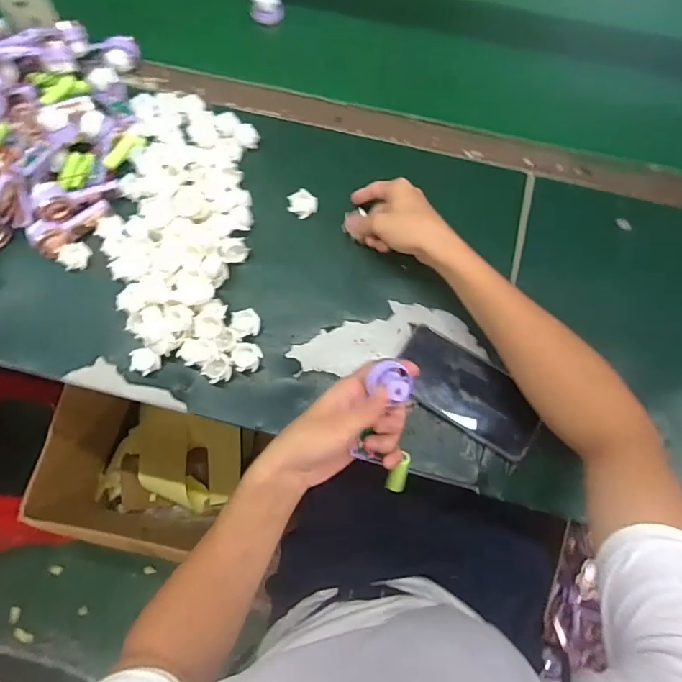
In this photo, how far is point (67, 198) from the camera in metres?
0.56

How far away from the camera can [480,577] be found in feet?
1.92

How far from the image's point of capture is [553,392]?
0.44m

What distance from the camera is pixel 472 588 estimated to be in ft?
1.91

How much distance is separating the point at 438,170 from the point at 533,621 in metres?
0.56

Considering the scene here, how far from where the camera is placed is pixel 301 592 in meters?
0.59

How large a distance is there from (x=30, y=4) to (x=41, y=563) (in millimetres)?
1183

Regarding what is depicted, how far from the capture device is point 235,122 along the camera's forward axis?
0.61 metres

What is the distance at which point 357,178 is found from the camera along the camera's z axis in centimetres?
61.3

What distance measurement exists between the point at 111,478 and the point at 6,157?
2.509ft

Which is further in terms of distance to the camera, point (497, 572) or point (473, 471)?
point (497, 572)

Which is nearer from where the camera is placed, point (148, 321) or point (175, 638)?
point (175, 638)

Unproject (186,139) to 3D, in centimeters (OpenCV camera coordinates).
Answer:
(-19.5, -25.7, 60.7)

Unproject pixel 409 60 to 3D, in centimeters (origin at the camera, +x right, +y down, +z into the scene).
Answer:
(15.4, -62.4, 103.3)

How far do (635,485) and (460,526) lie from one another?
10.30 inches

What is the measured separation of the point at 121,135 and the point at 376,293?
38.4 centimetres

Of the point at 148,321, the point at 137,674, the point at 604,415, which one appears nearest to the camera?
the point at 137,674

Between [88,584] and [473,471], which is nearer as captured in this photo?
[473,471]

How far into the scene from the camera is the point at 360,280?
57.9 centimetres

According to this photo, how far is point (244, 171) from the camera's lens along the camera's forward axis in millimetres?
600

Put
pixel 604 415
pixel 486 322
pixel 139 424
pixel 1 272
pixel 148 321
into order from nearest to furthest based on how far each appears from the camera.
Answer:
pixel 604 415, pixel 486 322, pixel 148 321, pixel 1 272, pixel 139 424

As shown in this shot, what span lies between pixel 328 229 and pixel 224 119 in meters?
0.20

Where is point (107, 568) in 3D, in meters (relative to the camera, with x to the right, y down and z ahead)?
(-0.554, 0.540, 1.191)
